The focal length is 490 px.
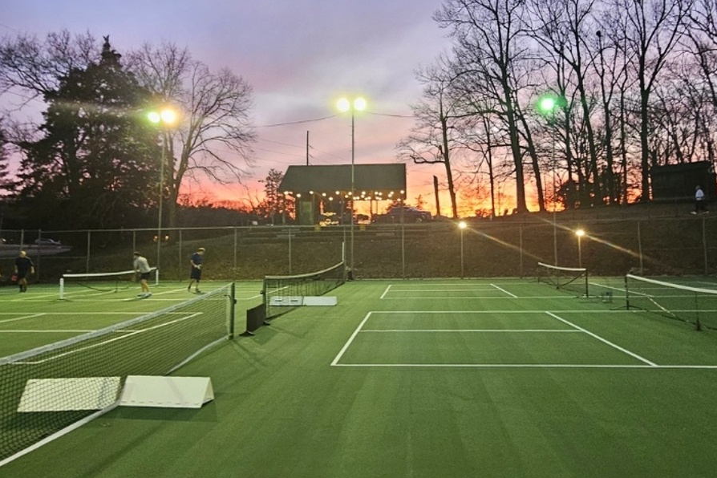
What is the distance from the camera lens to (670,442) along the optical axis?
4519 millimetres

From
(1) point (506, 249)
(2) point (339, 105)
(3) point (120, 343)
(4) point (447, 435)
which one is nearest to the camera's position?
(4) point (447, 435)

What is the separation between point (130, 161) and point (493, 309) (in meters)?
37.8

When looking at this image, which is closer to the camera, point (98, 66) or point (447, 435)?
point (447, 435)

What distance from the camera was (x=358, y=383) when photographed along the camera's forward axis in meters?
6.90

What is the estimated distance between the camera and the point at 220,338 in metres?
10.5

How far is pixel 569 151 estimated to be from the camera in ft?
134

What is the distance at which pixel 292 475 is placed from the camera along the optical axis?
4031 mm

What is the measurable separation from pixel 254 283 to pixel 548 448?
26578 millimetres

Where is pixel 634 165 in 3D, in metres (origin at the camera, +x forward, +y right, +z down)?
(46.04, 26.66, -7.03)

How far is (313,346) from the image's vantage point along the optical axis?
379 inches

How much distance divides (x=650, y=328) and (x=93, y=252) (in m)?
38.9

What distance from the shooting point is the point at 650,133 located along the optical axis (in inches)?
1638

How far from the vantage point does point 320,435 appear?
4.95m

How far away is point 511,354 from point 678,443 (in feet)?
13.5

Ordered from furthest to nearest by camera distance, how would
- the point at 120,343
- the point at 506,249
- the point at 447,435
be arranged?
1. the point at 506,249
2. the point at 120,343
3. the point at 447,435

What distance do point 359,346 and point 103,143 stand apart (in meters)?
40.4

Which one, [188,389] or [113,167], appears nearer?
[188,389]

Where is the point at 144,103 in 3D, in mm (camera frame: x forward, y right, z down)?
(43105, -18330, -11571)

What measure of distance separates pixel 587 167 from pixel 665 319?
3449 cm

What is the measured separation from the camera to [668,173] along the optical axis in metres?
33.9

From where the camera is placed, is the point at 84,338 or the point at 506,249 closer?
the point at 84,338

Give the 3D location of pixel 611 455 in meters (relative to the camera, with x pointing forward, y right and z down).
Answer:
(4.26, 2.31, 1.97)
